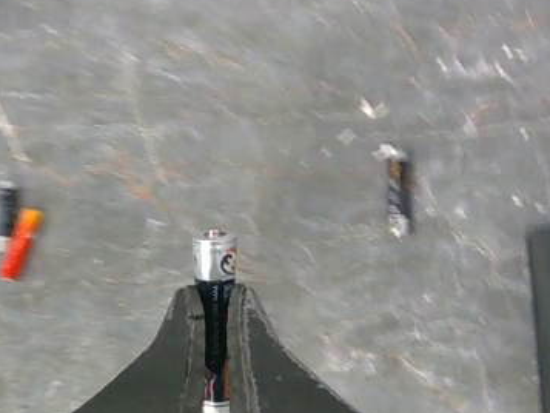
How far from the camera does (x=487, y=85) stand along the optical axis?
336 millimetres

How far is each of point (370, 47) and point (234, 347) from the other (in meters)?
0.276

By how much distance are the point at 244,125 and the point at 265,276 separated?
83 mm

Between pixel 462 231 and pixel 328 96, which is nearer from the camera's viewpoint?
pixel 462 231

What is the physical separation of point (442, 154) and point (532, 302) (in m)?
0.081

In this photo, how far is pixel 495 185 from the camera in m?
0.325

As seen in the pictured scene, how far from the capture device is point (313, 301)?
1.093 feet

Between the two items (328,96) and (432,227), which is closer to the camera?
(432,227)

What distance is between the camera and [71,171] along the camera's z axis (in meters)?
0.381

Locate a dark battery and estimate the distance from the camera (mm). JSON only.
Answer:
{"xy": [214, 261], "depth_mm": 141}

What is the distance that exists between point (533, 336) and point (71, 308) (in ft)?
0.776

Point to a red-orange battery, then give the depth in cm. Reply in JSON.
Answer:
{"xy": [19, 242], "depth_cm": 37.0}

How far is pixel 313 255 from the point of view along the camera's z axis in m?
0.338

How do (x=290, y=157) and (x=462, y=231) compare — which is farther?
(x=290, y=157)

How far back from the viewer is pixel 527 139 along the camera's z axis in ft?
1.070

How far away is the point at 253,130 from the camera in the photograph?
0.360m

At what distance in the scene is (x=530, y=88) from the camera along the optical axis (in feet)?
1.085

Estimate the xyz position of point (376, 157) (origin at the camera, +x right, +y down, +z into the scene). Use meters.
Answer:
(0.051, -0.024, 0.341)

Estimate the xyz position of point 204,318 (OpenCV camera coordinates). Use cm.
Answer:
(-1.3, 2.1, 12.1)
